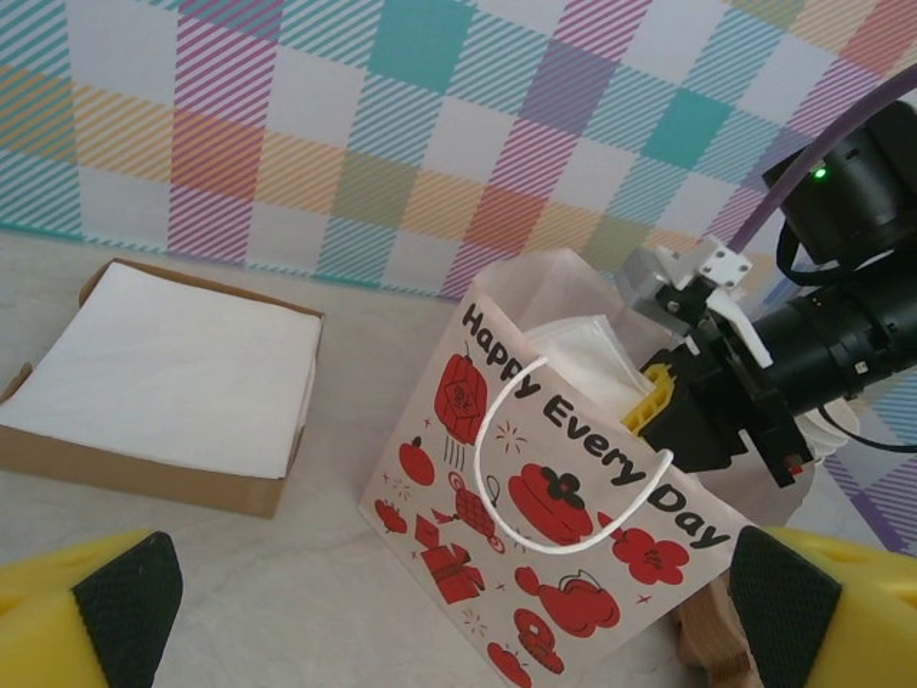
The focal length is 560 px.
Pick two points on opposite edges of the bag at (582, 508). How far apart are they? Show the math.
Real span ≈ 20.5 cm
Opposite edges: (444, 337), (666, 611)
Apparent span = √((666 − 444)² + (611 − 337)²) = 353 px
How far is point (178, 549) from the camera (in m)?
0.42
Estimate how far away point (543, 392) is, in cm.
30.6
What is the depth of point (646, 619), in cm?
32.7
